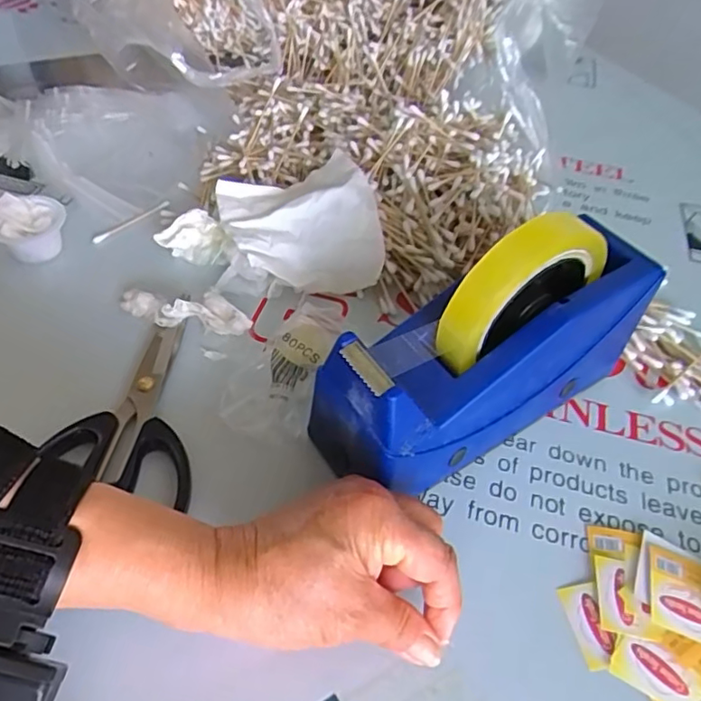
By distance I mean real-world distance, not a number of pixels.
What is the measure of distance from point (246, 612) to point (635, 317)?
0.282m

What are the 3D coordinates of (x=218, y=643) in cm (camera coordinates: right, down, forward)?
(-6.2, 13.7, 27.2)

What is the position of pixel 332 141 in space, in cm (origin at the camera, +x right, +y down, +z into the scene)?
(-1.6, -18.4, 51.3)

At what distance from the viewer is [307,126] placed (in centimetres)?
51.8

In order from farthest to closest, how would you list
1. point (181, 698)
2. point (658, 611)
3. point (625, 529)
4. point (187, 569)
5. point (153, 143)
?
point (153, 143), point (625, 529), point (658, 611), point (181, 698), point (187, 569)

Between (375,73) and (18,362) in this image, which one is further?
(375,73)

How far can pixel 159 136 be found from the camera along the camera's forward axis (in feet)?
1.814

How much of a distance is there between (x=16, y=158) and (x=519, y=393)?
1.565ft

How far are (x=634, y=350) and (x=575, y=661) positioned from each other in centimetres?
22.1

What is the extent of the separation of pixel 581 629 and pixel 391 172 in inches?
13.55

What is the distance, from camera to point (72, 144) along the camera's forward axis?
1.736 ft

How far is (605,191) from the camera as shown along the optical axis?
564mm

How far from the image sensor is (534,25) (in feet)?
1.865

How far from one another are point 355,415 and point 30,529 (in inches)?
5.80

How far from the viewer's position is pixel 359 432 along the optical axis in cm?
29.6

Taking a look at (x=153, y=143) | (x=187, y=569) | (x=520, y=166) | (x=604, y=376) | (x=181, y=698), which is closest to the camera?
(x=187, y=569)

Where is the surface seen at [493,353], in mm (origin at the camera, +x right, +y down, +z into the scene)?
(74, 2, 300)

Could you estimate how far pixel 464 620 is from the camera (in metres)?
0.292

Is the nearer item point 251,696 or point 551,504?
point 251,696

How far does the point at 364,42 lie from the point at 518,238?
1.365 feet

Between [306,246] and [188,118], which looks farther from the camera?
[188,118]

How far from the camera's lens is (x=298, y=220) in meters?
0.437

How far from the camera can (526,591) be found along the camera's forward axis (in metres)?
0.306
